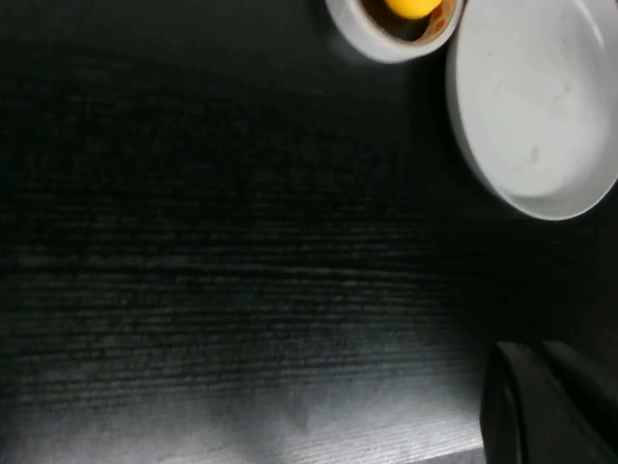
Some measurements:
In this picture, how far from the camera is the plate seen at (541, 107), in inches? 18.0in.
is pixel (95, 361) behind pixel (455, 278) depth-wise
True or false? False.
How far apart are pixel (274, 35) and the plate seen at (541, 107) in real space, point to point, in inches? 9.1in.
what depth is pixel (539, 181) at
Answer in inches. 17.8in.
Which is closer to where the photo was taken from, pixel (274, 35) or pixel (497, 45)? Pixel (274, 35).
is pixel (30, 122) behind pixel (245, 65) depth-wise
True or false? False.
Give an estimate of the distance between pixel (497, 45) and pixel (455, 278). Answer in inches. 7.0in.
